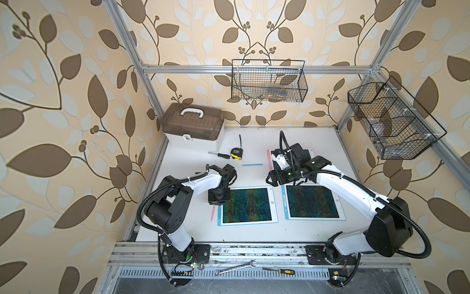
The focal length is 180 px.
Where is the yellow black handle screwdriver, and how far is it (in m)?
(281, 271), 0.712 m
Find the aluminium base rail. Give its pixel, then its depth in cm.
(226, 261), 74.5 cm
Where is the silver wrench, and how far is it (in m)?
(236, 268), 0.722 m
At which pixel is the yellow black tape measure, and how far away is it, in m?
(236, 153), 1.054 m
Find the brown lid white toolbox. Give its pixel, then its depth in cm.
(201, 128), 94.5 cm
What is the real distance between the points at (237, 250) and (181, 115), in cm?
73.0
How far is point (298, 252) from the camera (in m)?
0.77
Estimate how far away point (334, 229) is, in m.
0.85
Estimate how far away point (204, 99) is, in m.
1.09
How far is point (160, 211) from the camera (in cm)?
47.5
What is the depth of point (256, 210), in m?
0.88
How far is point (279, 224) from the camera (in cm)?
85.1
